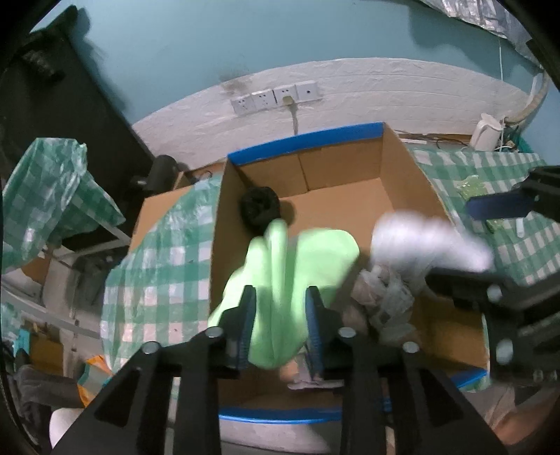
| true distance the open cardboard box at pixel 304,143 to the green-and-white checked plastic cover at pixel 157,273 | 327 millimeters |
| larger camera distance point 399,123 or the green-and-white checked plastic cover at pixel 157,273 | Point 399,123 |
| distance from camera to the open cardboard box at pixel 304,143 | 266 millimeters |
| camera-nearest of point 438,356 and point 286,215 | Point 438,356 |
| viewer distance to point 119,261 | 889 millimeters |
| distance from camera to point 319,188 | 342 millimeters |
